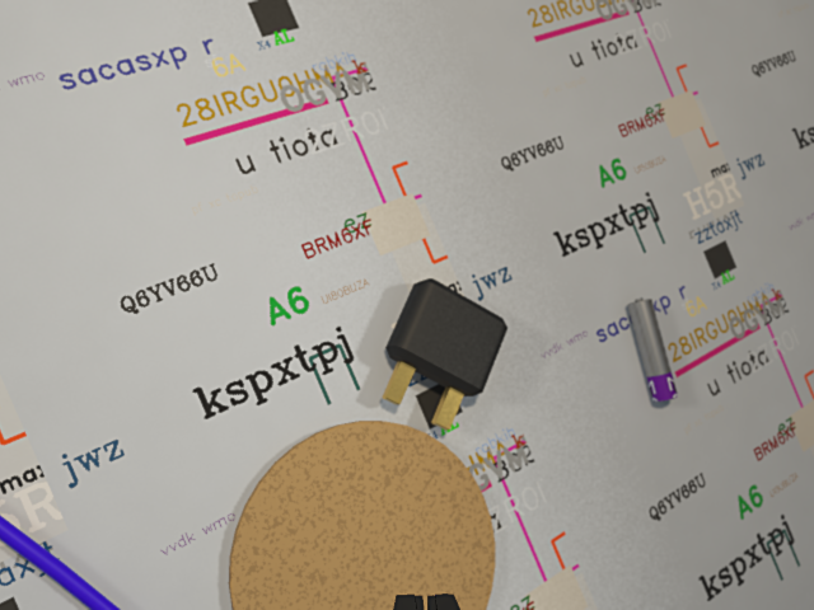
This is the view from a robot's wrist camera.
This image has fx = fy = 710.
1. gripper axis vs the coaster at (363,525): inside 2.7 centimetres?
no
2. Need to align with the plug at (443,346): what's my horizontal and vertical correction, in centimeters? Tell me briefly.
Approximately 1.7 centimetres right and 0.3 centimetres up.
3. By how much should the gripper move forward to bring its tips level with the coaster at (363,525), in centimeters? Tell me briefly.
Approx. 10.4 centimetres.
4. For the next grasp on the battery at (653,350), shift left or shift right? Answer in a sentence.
That's right.
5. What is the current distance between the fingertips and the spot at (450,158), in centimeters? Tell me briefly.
About 19.6 centimetres straight-line.
